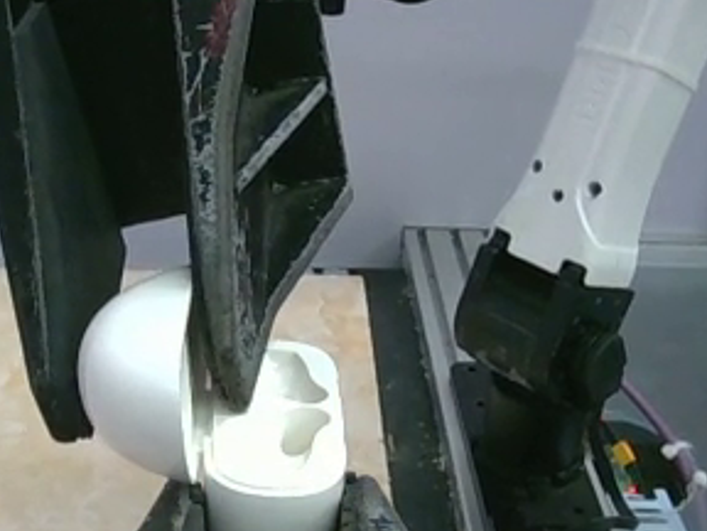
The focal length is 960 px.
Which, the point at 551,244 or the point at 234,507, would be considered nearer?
the point at 234,507

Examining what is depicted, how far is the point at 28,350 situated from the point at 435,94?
2.298ft

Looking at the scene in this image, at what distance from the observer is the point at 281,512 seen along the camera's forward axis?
125 mm

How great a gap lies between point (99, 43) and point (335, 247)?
691mm

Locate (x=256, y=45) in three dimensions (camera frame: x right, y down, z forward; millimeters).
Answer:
(-19, -42, 190)

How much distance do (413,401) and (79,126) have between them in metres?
0.502

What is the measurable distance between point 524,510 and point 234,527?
45.5 centimetres

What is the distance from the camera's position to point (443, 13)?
0.784 meters

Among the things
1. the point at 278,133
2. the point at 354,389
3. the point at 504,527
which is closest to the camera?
the point at 278,133

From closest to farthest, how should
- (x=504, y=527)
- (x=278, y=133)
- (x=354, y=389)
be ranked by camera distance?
1. (x=278, y=133)
2. (x=504, y=527)
3. (x=354, y=389)

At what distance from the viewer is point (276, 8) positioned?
0.618ft

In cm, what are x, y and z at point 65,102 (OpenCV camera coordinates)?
(-5.4, -3.0, 17.8)

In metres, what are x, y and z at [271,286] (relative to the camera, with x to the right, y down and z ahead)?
(-0.015, 0.004, 0.169)

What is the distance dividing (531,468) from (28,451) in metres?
0.311

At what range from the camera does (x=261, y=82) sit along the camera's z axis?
7.61 inches

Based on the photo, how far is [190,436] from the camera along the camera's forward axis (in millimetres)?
129

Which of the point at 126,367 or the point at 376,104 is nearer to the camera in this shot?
the point at 126,367

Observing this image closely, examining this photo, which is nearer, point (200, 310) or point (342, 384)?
point (200, 310)

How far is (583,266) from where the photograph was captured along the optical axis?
496 millimetres

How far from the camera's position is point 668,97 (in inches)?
19.30

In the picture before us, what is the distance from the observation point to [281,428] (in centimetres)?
13.7

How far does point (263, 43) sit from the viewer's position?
19.0cm

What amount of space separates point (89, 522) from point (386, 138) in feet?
1.412
